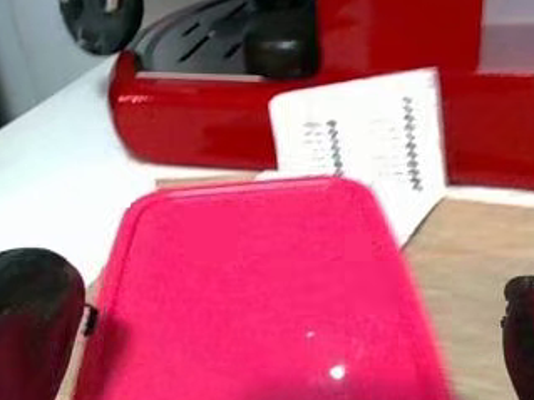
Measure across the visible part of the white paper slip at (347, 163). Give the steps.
Actual size ≈ 7.3 cm
Opposite edges: (276, 169), (445, 155)
Apparent size = √((445 - 276)² + (169 - 155)²) = 170 px
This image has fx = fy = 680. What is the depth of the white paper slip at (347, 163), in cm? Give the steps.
Distance = focal length × actual size / apparent size = 680 × 7.3 / 170 = 29.2 cm
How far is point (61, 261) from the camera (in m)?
0.10
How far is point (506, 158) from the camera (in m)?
0.27
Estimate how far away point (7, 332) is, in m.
0.08
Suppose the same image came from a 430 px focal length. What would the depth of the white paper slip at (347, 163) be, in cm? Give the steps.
Distance = focal length × actual size / apparent size = 430 × 7.3 / 170 = 18.5 cm
